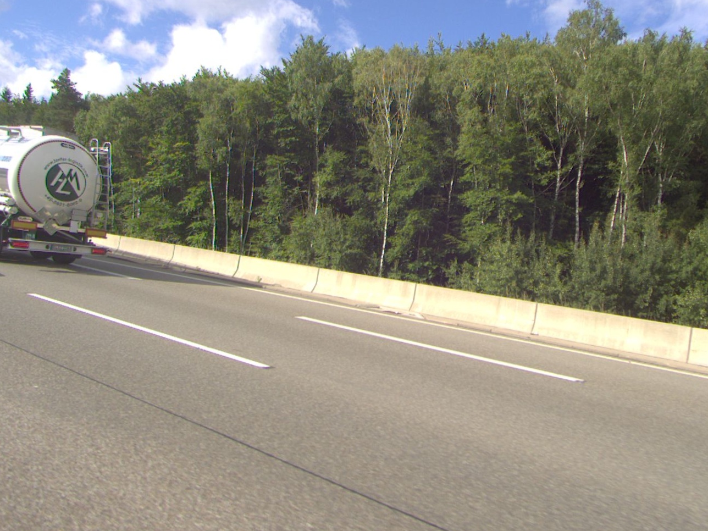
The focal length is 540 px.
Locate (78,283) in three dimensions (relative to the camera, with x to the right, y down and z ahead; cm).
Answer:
(-618, 39, 1308)

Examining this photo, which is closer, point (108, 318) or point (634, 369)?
point (108, 318)

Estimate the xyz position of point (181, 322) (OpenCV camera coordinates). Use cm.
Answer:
(-285, 91, 943)

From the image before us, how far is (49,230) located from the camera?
1429 centimetres

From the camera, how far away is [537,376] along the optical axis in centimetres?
811

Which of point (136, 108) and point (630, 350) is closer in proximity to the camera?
point (630, 350)

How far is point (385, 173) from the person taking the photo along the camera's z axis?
134 feet

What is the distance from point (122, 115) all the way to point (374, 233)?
33.6m

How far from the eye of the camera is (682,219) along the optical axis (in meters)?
29.9

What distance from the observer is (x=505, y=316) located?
539 inches

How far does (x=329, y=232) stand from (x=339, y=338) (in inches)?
1157

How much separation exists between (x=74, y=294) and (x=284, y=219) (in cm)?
3616

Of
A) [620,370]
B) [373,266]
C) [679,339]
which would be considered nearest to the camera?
[620,370]

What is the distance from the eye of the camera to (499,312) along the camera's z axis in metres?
13.8

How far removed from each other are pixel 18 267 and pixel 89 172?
2.90m

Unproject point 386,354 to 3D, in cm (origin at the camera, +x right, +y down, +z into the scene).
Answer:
(52, 134, 846)

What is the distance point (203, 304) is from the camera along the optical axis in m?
12.0

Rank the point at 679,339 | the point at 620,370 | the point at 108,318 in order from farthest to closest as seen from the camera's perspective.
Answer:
the point at 679,339 → the point at 620,370 → the point at 108,318

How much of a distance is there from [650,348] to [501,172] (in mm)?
20691

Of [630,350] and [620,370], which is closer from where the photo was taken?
[620,370]

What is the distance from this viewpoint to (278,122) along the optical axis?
145 feet

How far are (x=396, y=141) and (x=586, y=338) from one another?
26.7m

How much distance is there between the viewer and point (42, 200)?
47.3ft
